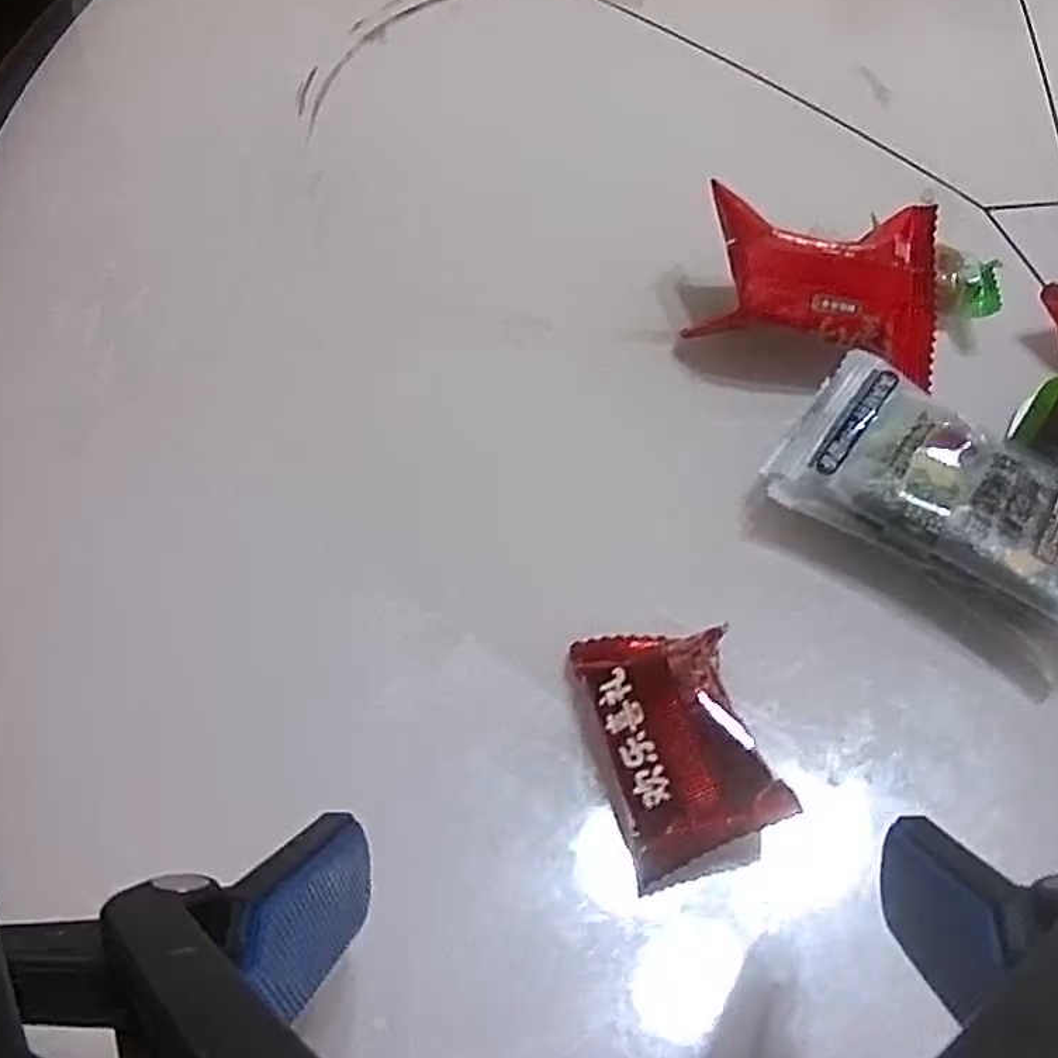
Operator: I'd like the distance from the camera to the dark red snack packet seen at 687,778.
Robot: Roughly 8 inches.
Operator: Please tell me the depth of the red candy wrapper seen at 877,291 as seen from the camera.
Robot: The camera is 10 inches from the red candy wrapper seen at 877,291.
